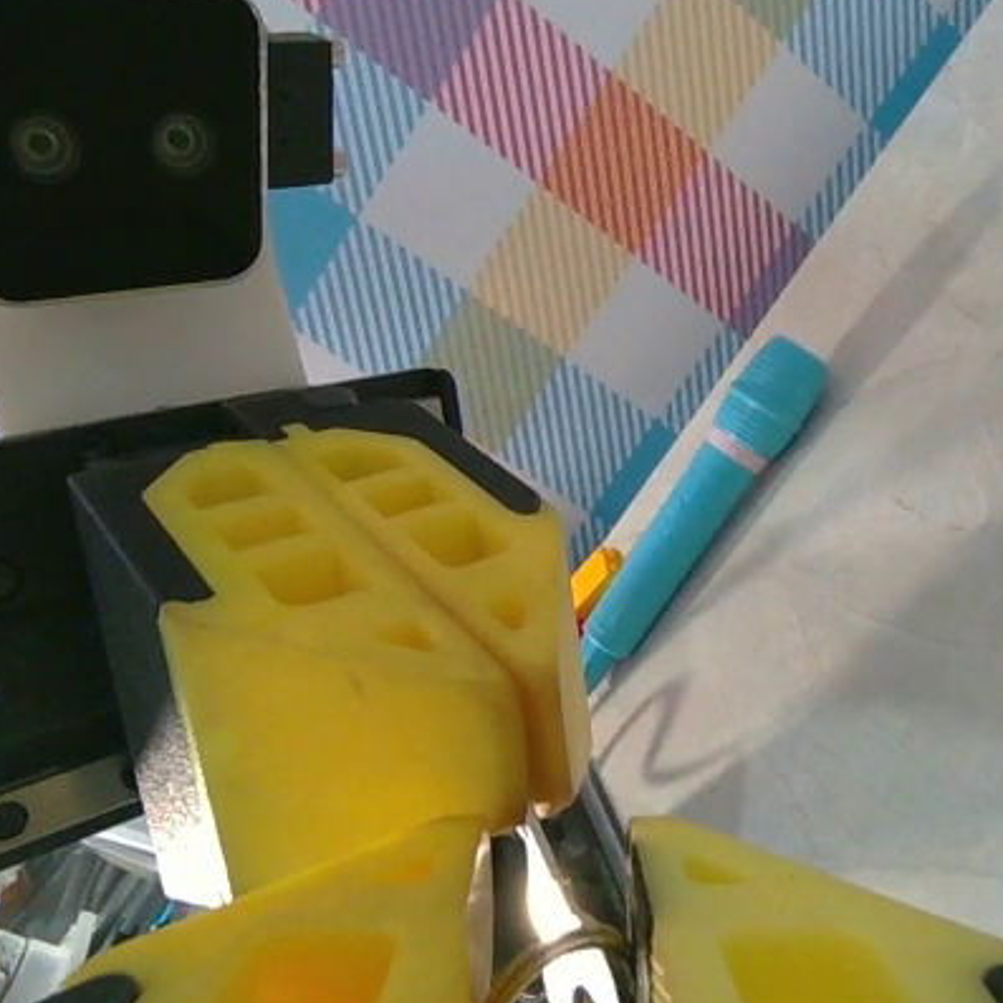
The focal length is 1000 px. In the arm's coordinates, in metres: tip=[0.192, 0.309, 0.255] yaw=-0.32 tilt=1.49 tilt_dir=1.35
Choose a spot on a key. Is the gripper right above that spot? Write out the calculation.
Key: pixel (562, 900)
Spot straight below the gripper: (554, 867)
Gap right in the picture ≈ -0.003 m
Gap up in the picture ≈ 0.000 m
Picture right, in the arm's axes = (cos(yaw), sin(yaw)) = (cos(-0.32), sin(-0.32)) = (0.949, -0.315)
Picture up, in the arm's axes = (-sin(yaw), cos(yaw)) = (0.315, 0.949)
Move = gap right * picture right + gap up * picture up = -0.003 * (0.949, -0.315) + 0.000 * (0.315, 0.949) = (-0.003, 0.001) m
Target = tip + move = (0.192, 0.309) + (-0.003, 0.001) = (0.189, 0.310) m
Distance to move = sqrt((-0.003)^2 + 0.001^2) = 0.003 m
Lined up (within 0.02 m)? 0.003 < 0.02, so yes
